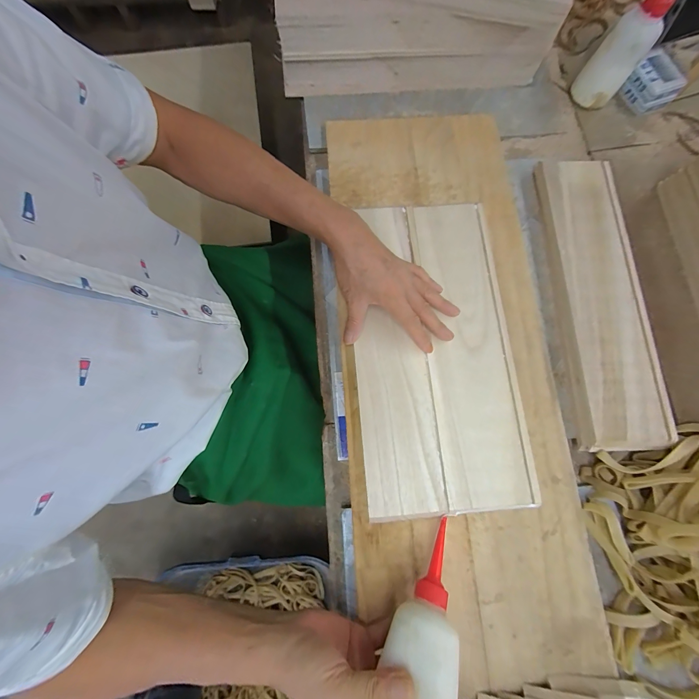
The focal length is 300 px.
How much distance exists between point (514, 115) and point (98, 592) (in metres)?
0.749

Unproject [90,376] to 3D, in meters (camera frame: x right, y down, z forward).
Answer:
(-0.166, 0.017, 0.191)

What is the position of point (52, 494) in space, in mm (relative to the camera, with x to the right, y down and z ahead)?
(-185, 90, 185)

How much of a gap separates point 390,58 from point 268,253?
32.6 cm

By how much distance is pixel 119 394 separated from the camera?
0.204 meters

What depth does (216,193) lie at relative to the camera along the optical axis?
0.328 metres

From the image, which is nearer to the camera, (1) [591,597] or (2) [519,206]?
(1) [591,597]

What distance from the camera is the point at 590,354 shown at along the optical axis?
1.163ft

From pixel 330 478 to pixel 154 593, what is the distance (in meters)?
0.194

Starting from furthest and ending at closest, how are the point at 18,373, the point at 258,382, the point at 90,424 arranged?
the point at 258,382 → the point at 90,424 → the point at 18,373

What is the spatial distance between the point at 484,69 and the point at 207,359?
57.4 cm

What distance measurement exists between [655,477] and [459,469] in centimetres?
21.2

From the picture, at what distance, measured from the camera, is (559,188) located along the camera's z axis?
0.410 m

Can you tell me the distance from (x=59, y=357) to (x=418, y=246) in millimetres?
368

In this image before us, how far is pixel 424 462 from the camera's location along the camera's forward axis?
12.94 inches

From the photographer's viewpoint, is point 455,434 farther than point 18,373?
Yes

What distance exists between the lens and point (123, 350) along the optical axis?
0.684 ft

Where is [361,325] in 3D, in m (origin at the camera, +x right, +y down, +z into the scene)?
(0.014, -0.028, 0.341)

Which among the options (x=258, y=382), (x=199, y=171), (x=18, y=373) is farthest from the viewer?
(x=258, y=382)

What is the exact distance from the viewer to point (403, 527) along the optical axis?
0.321 m

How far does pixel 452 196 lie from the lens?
412mm

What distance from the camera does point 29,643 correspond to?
0.186m

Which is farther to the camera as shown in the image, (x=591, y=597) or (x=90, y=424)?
(x=591, y=597)
